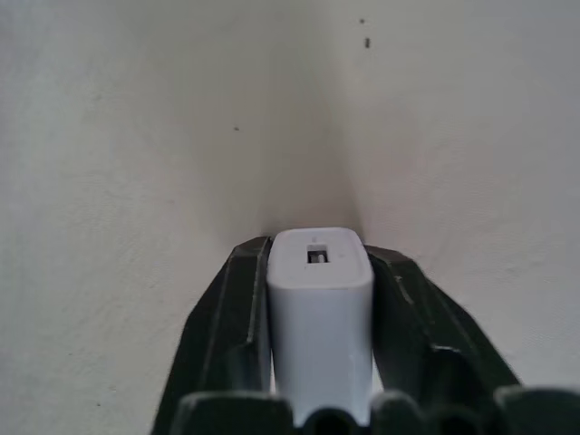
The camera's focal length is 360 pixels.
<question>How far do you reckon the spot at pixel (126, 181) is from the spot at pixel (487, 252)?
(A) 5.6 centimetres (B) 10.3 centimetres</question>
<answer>B</answer>
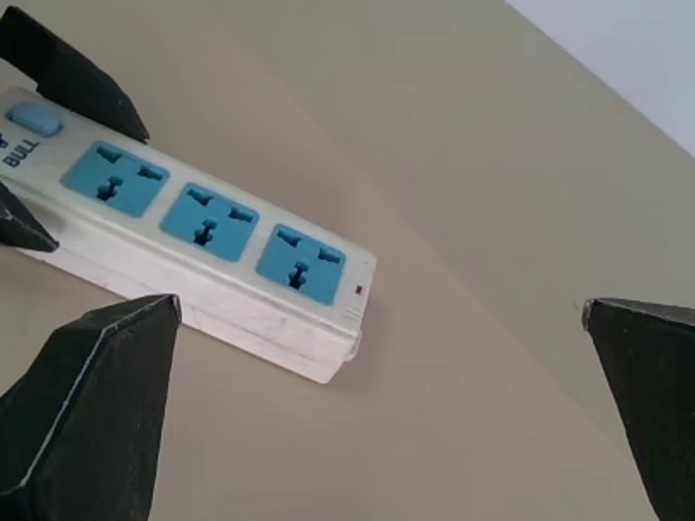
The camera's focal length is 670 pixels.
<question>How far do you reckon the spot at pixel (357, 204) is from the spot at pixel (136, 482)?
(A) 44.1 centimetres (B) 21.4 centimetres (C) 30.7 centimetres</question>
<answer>C</answer>
